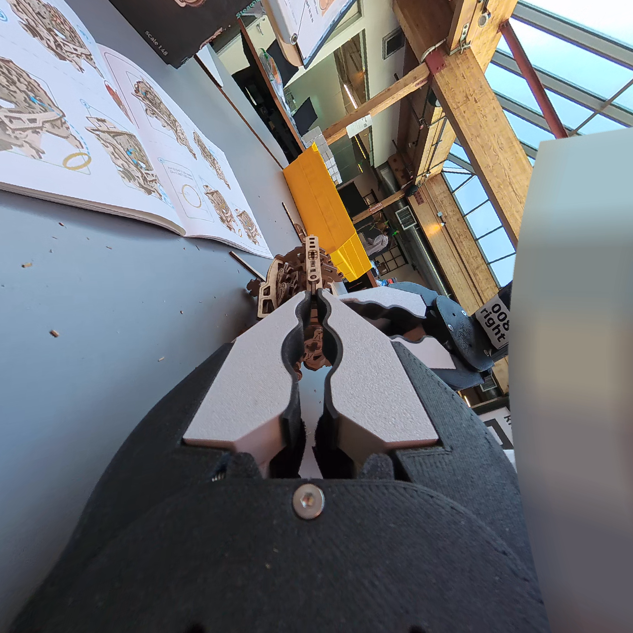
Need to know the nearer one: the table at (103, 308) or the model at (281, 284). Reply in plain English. The table, I think.
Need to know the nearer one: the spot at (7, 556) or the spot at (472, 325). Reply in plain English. The spot at (7, 556), I think.
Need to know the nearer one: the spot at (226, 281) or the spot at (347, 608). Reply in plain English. The spot at (347, 608), I think.
